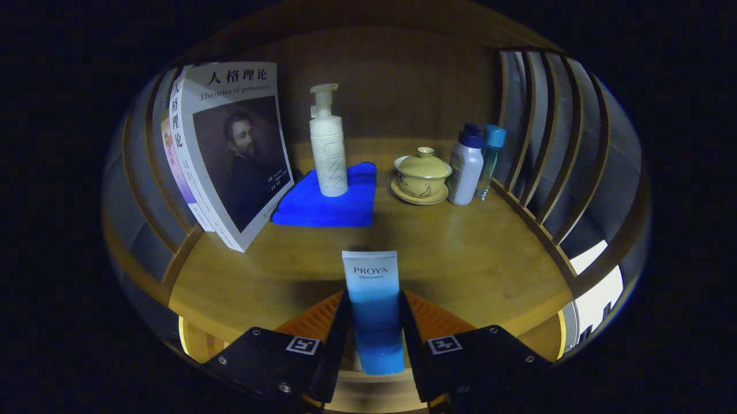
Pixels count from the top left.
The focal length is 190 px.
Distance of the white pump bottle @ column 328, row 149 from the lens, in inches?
About 8.6 inches.

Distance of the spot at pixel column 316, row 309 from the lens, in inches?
About 4.1 inches.

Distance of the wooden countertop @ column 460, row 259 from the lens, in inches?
About 7.5 inches.

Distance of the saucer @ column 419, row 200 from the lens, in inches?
About 10.2 inches.

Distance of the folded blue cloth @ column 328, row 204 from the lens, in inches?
About 9.4 inches.

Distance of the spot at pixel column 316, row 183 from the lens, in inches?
About 11.3 inches.

